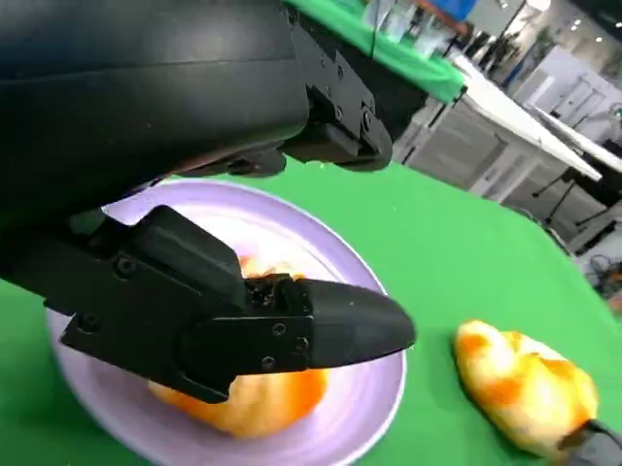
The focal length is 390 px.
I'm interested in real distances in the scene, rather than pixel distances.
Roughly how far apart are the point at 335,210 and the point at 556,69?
6659 millimetres

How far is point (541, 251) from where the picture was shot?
1.837ft

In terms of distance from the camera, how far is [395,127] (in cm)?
97.2

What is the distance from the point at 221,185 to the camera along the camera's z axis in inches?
10.71

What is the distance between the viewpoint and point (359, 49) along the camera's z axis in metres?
0.836

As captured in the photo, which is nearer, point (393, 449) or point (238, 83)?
point (238, 83)

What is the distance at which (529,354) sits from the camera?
0.265 m

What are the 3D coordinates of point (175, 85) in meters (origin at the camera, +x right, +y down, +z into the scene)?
(-0.023, -0.025, 0.063)

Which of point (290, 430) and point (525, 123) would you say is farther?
point (525, 123)

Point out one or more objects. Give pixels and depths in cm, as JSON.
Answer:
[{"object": "orange bread roll", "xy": [243, 403], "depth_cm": 15.7}, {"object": "lilac plate", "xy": [374, 389], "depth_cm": 21.5}, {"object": "green worktop", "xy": [438, 251], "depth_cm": 40.6}]

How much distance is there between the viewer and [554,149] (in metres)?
1.162

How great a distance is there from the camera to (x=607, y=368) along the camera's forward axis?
1.280 feet

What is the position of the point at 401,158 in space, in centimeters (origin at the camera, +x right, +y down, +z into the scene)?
(23.8, -21.2, 106.8)

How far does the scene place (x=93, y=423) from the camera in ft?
0.507

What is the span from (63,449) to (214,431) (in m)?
0.056

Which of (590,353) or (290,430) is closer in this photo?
(290,430)

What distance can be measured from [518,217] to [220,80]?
0.662 metres

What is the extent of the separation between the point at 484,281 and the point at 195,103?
400 millimetres
